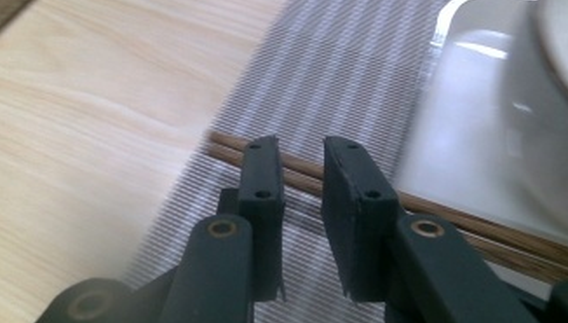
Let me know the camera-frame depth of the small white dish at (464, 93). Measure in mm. roughly 175 mm
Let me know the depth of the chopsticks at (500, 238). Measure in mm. roughly 142 mm
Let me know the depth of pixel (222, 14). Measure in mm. roughly 199 mm
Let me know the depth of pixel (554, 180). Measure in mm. roughly 109 mm
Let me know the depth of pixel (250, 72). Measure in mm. roughly 181 mm
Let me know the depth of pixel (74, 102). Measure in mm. roughly 173 mm
